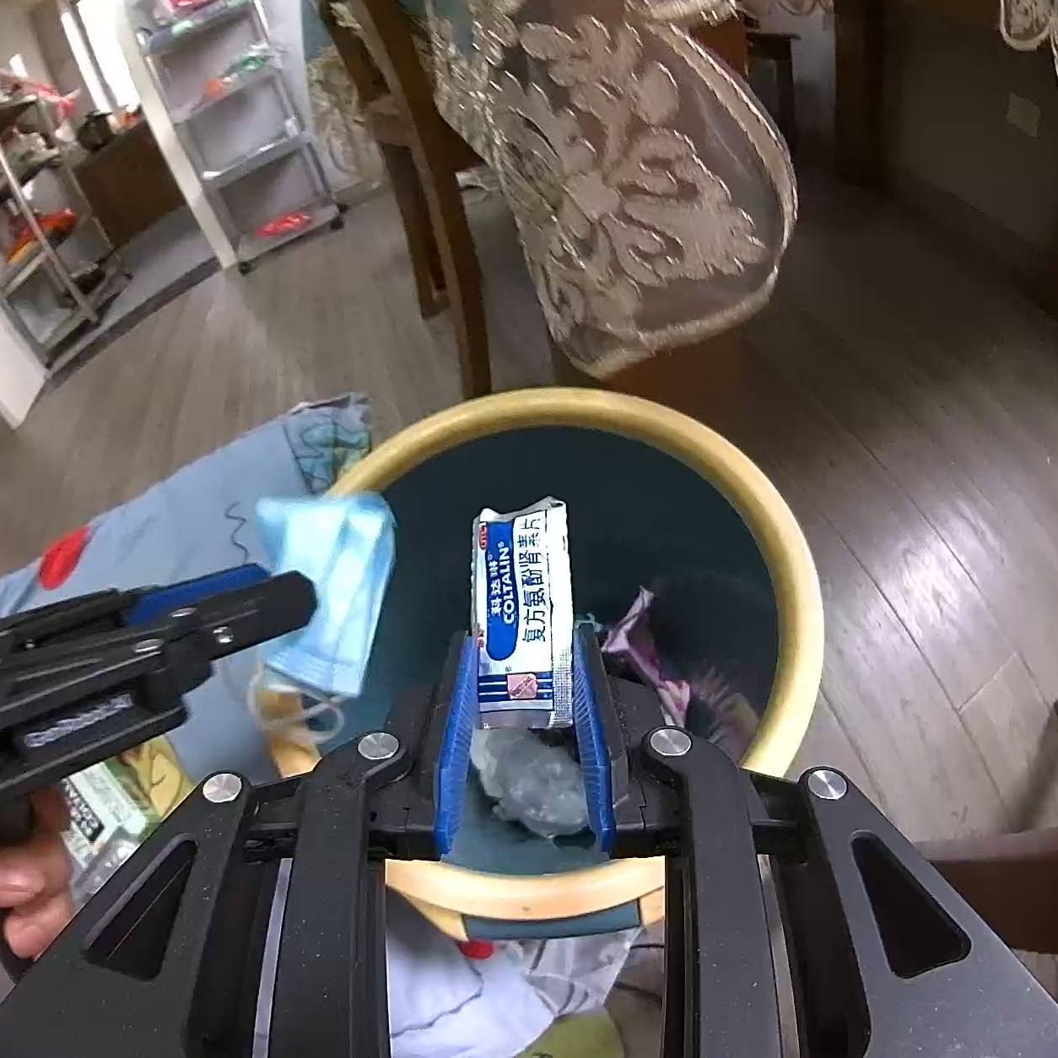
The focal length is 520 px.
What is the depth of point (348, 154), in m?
0.712
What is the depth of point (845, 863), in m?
0.047
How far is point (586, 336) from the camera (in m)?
0.250
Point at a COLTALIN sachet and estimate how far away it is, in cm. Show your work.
Pixel: (520, 619)
Endpoints: (522, 509), (522, 726)
Apparent span = 726 - 509 = 217 px
True span ≈ 5.4 cm
Distance = focal length · true span / apparent span = 520 · 5.4 / 217 = 12.9 cm
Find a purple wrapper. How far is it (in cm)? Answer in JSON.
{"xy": [630, 639], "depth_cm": 35.2}
